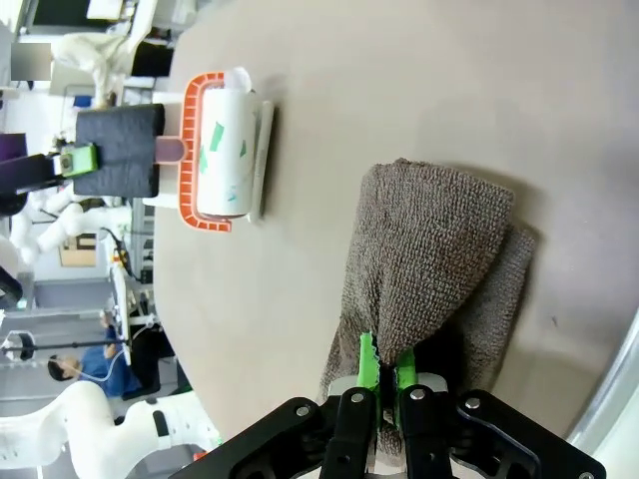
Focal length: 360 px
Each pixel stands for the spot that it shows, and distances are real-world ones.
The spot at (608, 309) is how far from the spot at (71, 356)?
Around 307.3 centimeters.

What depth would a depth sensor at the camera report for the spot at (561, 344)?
Around 12.1 centimeters.

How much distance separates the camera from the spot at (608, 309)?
Around 10.5 centimeters.

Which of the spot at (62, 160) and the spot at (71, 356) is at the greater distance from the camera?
The spot at (71, 356).

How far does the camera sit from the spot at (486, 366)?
Around 13.4 centimeters.

